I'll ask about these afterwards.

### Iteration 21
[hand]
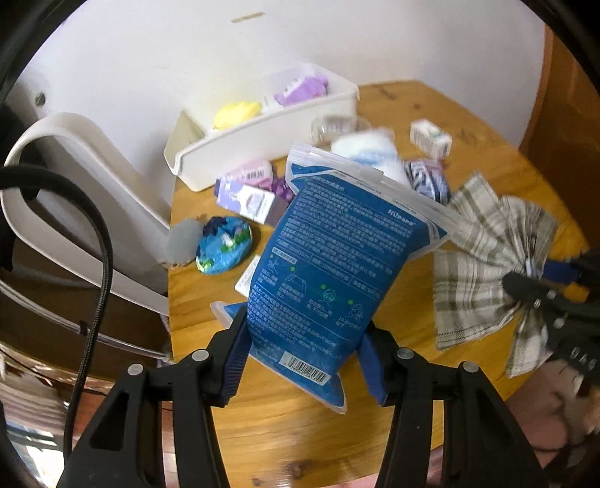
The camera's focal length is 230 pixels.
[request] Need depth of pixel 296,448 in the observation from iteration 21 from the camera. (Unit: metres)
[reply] Around 0.153 m

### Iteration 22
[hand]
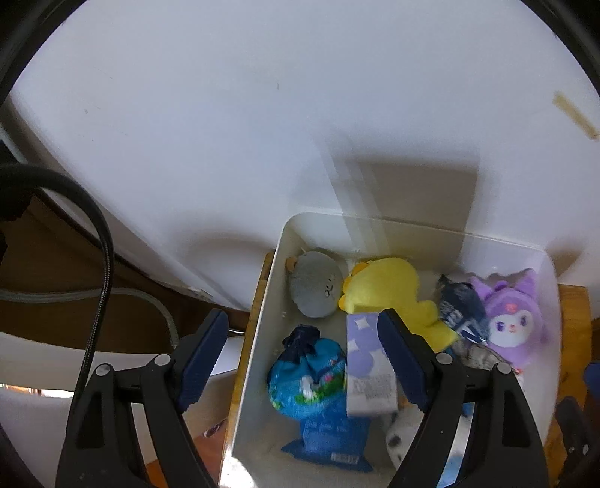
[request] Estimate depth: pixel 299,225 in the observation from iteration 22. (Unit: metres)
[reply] Around 0.203 m
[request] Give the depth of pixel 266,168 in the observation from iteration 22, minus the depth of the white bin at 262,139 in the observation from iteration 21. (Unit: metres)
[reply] -0.142 m
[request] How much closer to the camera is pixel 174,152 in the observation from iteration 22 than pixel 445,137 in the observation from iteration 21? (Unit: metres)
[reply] 0.098 m
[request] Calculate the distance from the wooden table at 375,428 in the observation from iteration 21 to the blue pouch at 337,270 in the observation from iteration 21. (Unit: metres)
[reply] Around 0.165 m
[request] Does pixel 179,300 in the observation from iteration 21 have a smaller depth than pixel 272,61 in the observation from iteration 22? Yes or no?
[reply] No
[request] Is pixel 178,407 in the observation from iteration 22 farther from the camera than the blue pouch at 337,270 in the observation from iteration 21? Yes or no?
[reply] No
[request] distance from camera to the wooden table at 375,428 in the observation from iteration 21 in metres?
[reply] Around 0.151 m
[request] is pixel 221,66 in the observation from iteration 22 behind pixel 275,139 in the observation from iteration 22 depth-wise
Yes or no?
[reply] No
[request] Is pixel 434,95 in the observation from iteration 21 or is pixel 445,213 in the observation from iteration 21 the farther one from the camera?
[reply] Pixel 434,95 in the observation from iteration 21
